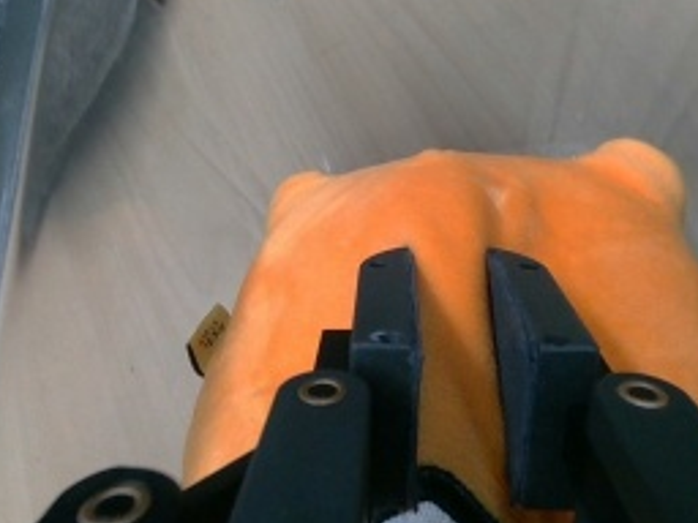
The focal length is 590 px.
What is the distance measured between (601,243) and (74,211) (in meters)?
0.231

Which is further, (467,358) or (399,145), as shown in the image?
(399,145)

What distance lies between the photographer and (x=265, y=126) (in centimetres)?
25.6

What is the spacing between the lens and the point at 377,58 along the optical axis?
0.837 feet

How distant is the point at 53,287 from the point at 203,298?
2.65 inches

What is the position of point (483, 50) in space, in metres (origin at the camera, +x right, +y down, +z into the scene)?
(0.057, -0.089, 0.245)

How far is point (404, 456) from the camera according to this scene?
0.073m

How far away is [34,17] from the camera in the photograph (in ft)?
0.315

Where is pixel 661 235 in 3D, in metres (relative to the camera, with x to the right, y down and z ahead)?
(0.057, -0.005, 0.105)

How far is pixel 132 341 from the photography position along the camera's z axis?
237 millimetres

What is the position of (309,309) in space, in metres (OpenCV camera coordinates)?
(-0.006, 0.007, 0.094)

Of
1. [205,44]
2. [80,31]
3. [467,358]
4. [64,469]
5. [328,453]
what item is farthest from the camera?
[205,44]

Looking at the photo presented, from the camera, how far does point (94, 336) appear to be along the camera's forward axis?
241 millimetres

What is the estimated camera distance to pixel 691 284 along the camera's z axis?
0.094 meters

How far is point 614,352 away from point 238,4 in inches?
10.06

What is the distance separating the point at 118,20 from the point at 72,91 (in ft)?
0.139

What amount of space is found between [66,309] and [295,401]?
211mm

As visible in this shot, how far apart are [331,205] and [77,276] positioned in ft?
0.565

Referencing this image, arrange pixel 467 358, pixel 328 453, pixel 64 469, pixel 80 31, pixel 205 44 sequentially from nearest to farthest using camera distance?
pixel 328 453 → pixel 467 358 → pixel 64 469 → pixel 80 31 → pixel 205 44

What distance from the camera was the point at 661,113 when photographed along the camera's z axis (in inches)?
8.63

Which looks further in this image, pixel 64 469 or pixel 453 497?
pixel 64 469

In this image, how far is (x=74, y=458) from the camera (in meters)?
0.227

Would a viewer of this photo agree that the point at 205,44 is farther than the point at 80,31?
Yes
